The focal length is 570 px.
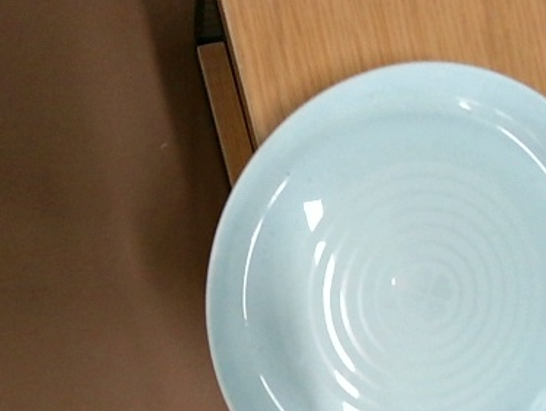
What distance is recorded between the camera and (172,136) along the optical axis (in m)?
0.38

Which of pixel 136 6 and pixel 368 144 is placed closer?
pixel 368 144

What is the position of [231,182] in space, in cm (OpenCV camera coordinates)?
(-2.6, -1.4, 36.8)

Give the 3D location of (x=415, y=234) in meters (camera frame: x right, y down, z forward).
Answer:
(0.060, 0.012, 0.233)

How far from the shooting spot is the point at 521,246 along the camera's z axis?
0.24 meters

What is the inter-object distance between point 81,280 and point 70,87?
120mm

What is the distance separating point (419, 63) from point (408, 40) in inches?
0.76

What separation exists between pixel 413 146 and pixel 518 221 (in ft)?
0.19

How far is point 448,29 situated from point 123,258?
0.24 meters

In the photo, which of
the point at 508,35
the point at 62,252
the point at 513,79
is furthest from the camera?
the point at 62,252

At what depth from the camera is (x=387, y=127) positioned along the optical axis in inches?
8.96

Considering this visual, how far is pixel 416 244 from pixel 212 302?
0.289 feet

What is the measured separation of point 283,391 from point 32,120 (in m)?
0.24

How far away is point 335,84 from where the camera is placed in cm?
22.6

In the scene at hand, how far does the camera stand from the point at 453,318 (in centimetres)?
23.4

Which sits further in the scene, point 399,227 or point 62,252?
point 62,252

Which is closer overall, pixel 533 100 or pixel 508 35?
pixel 533 100

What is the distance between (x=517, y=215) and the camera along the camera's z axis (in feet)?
0.77

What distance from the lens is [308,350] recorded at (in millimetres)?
225

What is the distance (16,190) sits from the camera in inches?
14.25

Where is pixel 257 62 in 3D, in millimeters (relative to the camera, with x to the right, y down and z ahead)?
(-5, -54, 223)

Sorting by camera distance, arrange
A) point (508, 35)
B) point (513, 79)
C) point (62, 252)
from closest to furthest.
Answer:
point (513, 79), point (508, 35), point (62, 252)

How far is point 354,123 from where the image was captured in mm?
224
